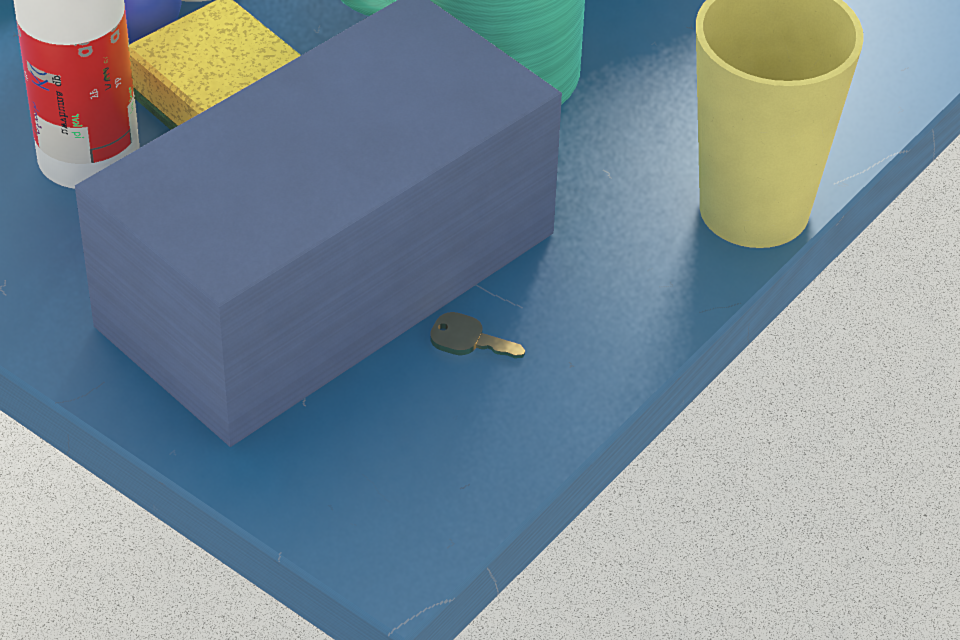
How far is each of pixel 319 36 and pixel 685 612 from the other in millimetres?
927

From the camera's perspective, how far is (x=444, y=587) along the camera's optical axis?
36.60 inches

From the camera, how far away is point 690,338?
1.020m

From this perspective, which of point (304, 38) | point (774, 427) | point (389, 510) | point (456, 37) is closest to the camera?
point (389, 510)

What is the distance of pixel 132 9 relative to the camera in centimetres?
110.9

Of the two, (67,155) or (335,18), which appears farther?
(335,18)

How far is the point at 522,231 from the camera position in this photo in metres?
1.040

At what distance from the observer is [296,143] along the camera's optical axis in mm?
976

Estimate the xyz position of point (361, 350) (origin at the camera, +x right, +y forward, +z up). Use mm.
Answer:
(-48, 1002, -12)

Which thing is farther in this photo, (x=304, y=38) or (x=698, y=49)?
(x=304, y=38)

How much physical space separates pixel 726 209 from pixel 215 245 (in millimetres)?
231

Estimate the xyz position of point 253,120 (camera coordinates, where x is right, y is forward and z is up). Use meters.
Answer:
(-0.090, 0.985, 0.079)

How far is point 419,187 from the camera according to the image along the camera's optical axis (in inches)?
38.04

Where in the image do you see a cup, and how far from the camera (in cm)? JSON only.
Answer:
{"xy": [767, 119], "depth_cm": 99.3}

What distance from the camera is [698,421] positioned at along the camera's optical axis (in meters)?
2.104

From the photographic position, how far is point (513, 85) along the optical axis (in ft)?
3.290

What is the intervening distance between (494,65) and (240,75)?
0.132 metres

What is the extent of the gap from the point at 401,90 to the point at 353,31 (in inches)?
1.64
